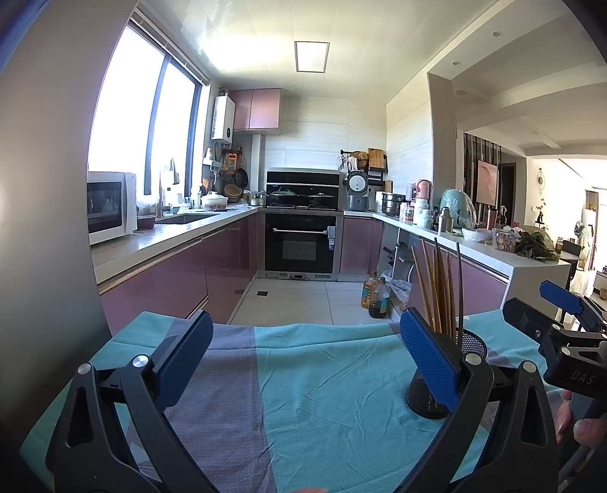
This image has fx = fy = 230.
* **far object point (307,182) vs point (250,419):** point (307,182)
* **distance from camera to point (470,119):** 2.21 m
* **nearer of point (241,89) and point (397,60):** point (397,60)
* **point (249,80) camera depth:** 2.06 m
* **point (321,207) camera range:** 2.48 m
